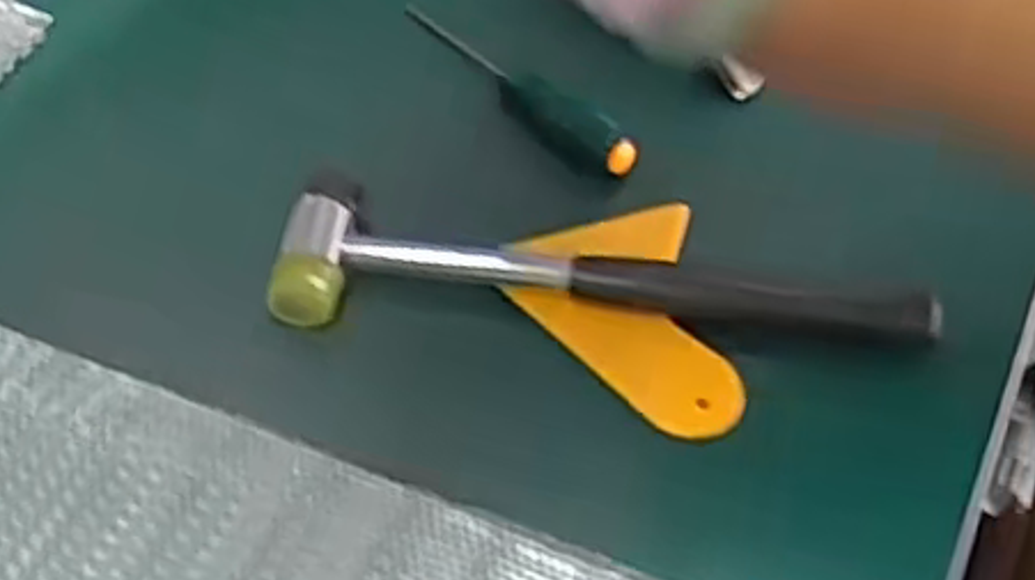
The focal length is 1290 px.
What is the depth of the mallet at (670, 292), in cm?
47.5
